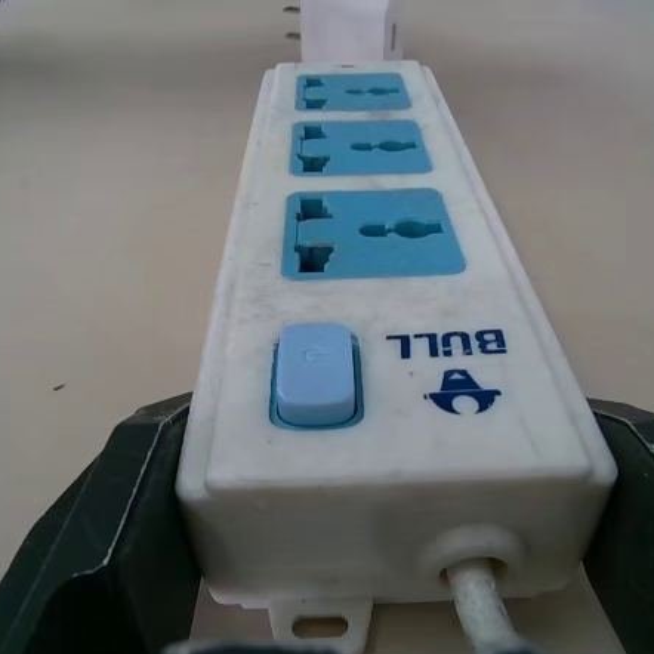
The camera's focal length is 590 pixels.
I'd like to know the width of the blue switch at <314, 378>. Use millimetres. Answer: Maybe 11 mm.
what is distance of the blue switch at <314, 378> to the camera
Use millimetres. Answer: That's 77 mm.
